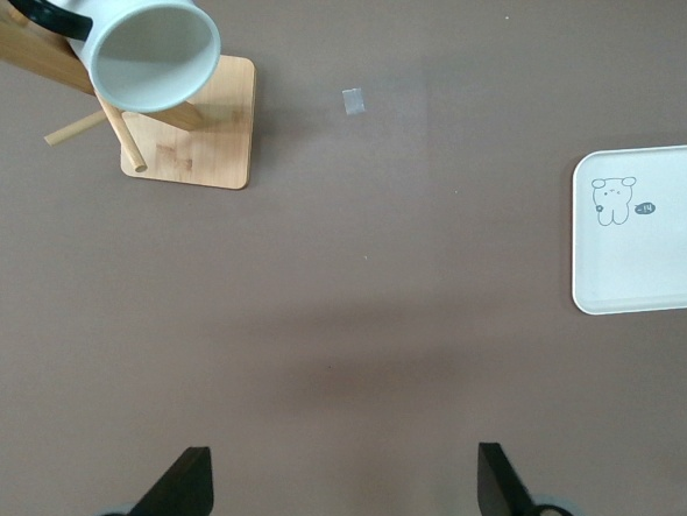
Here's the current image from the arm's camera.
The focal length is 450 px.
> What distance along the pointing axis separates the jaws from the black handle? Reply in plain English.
12.9 centimetres or so.
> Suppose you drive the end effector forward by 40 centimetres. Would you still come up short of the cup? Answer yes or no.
no
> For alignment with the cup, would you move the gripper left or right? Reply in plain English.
Left!
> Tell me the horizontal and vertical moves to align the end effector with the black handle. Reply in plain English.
The move is 17.7 centimetres left and 21.0 centimetres up.
